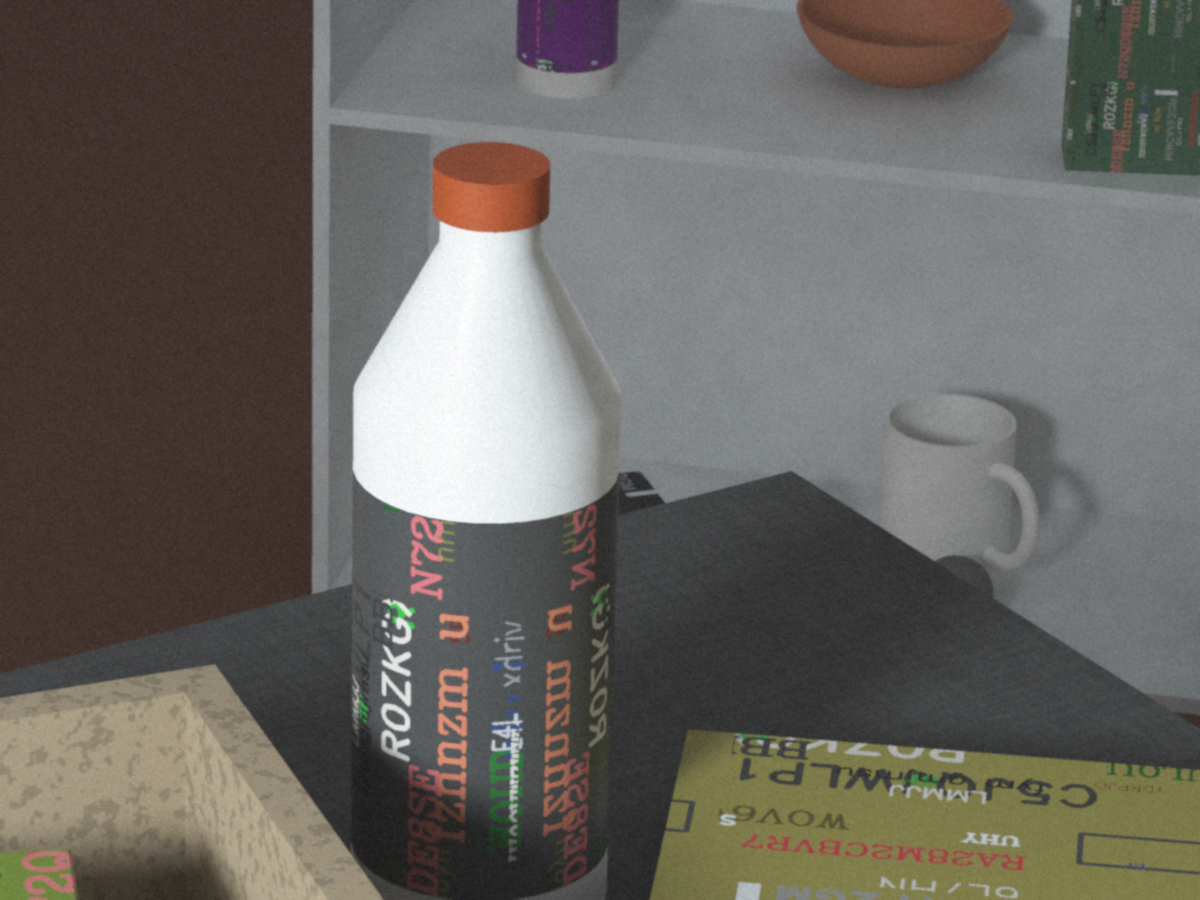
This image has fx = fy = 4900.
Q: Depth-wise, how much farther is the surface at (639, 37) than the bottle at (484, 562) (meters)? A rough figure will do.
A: 1.6
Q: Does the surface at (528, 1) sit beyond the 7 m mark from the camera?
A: No
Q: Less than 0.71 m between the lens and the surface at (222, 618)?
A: No
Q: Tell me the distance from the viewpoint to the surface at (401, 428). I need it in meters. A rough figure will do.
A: 1.2
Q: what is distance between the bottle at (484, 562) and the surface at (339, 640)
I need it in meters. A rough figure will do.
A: 0.2
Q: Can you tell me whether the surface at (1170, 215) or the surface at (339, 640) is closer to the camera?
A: surface at (339, 640)
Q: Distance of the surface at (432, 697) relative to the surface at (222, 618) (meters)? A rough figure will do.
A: 0.2
